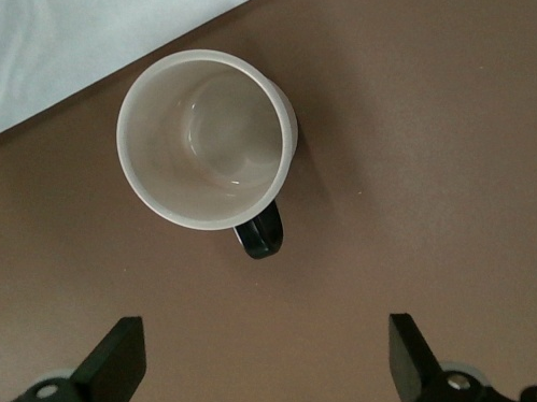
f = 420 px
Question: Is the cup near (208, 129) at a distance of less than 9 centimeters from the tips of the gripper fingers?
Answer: no

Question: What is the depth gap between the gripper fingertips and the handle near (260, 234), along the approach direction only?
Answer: Around 82 millimeters forward.

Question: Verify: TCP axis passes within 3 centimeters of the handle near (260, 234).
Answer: yes

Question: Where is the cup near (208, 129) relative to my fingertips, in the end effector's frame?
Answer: Go 51 millimeters left, 72 millimeters up and 150 millimeters forward.

